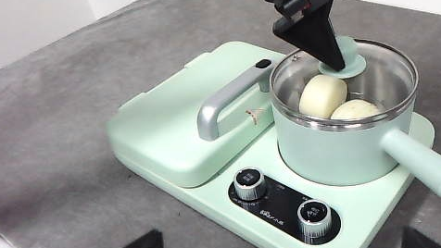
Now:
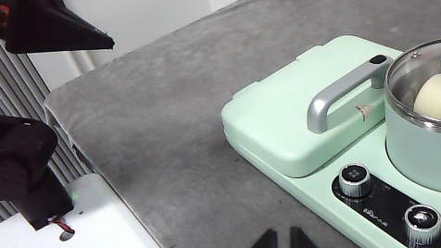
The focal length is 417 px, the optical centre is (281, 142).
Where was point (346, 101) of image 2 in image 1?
[235, 106]
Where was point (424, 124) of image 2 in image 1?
[309, 123]
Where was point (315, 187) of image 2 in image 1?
[211, 195]
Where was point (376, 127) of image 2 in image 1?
[268, 129]
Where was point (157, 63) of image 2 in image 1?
[31, 79]
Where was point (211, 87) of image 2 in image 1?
[96, 101]
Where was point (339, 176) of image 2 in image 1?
[234, 181]
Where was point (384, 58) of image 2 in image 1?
[269, 62]
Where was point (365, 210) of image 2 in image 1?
[262, 212]
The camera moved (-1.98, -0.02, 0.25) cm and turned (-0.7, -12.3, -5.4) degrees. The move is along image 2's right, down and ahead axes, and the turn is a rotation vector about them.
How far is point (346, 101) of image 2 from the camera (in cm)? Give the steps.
Same point in image 1: (235, 106)
Lens distortion: small
Corrected for the turn = (235, 106) rotated by (0.7, 12.3, 5.4) degrees = (329, 101)
Parallax in x = 329 - 346 = -17 px
Pixels from centre = 329 - 281 = 48 px
Depth = (focal length * move right - pixels from centre * move ahead) / parallax = (417 * (-1.98) - 48 * 0.25) / (-17) = (-825.66 - 12) / (-17) = -837.66 / (-17) = 49.3 cm
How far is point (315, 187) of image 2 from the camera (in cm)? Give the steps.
Same point in image 1: (211, 195)
Lens distortion: small
Corrected for the turn = (211, 195) rotated by (0.7, 12.3, 5.4) degrees = (297, 187)
Parallax in x = 297 - 315 = -18 px
Pixels from centre = 297 - 281 = 16 px
Depth = (focal length * move right - pixels from centre * move ahead) / parallax = (417 * (-1.98) - 16 * 0.25) / (-18) = (-825.66 - 4) / (-18) = -829.66 / (-18) = 46.1 cm
